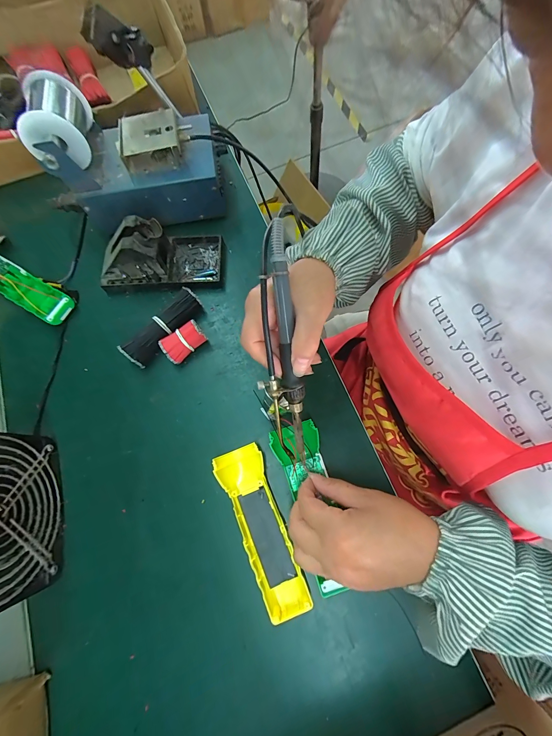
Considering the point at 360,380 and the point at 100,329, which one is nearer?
the point at 100,329

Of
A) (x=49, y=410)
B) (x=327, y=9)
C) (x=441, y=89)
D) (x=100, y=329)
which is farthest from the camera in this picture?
(x=441, y=89)

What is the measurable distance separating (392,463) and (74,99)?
62.1 centimetres

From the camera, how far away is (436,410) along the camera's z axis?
232mm

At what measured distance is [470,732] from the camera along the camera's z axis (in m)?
0.243

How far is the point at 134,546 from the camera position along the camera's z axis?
0.307 metres

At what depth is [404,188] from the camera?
1.015ft

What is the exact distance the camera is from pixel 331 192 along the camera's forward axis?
1473 millimetres

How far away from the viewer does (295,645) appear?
27.9cm

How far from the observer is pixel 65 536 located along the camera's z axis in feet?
1.010

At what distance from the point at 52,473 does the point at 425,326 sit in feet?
1.331

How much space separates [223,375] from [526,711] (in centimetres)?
40.7

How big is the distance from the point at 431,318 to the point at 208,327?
0.257 meters

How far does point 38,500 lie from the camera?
292mm

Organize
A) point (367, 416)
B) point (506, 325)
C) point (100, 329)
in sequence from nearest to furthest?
point (506, 325), point (100, 329), point (367, 416)

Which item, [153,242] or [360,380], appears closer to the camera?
[153,242]

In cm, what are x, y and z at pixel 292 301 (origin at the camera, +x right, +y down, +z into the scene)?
(1.3, -5.3, 23.8)

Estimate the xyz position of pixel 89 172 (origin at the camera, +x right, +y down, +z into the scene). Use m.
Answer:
(-0.227, -0.237, 0.360)

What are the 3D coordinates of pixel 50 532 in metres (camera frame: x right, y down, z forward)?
(-0.227, 0.166, 0.294)

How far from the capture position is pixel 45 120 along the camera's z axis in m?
0.307

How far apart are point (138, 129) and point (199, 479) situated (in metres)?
0.429

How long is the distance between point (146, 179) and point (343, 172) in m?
1.732
